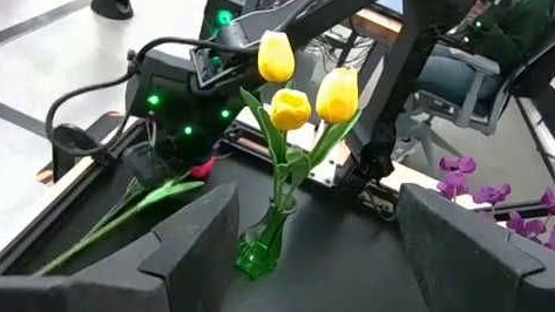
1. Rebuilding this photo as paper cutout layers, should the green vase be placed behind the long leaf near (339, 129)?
Yes.
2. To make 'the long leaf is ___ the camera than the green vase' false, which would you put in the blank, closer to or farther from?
Farther from.
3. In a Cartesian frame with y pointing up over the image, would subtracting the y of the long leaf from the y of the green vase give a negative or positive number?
Negative.
